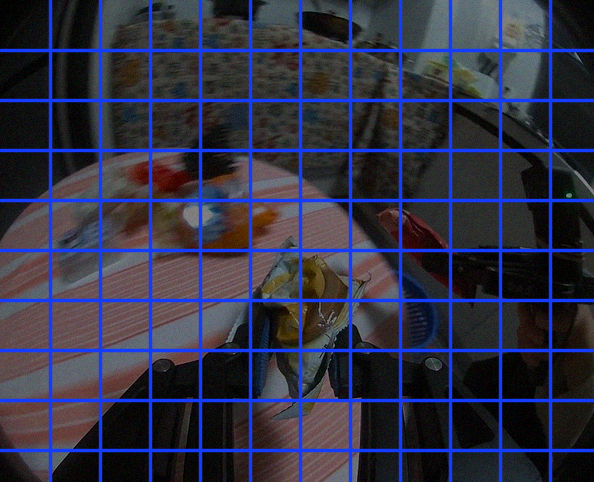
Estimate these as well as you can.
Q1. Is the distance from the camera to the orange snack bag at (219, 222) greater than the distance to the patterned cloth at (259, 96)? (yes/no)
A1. No

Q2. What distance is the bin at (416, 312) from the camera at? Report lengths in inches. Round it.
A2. 24

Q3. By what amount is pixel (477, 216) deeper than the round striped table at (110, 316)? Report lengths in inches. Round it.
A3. 16

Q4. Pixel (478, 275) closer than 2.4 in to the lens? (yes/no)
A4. No

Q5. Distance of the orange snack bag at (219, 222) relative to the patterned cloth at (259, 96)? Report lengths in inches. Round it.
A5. 24

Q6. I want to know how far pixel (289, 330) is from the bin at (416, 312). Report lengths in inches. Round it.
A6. 26

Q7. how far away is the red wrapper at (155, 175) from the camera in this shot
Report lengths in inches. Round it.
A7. 12

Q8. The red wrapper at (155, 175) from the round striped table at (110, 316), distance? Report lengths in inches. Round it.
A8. 9

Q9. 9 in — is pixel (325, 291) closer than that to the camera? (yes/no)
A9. Yes

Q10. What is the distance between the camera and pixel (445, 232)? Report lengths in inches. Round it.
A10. 28

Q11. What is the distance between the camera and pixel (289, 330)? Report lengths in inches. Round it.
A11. 3

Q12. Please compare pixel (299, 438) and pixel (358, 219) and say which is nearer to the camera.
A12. pixel (299, 438)

